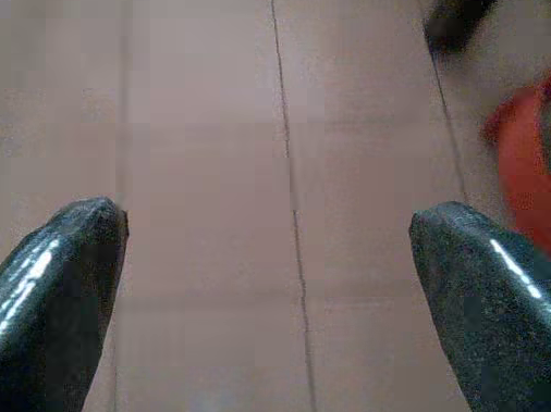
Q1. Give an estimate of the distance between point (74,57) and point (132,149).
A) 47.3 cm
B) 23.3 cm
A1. B

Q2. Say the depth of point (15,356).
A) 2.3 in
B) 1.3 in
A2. A

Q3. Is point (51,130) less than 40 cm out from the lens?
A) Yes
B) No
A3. B

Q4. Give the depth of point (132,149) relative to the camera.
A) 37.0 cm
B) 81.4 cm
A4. B

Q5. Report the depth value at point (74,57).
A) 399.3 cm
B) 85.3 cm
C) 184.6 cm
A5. B

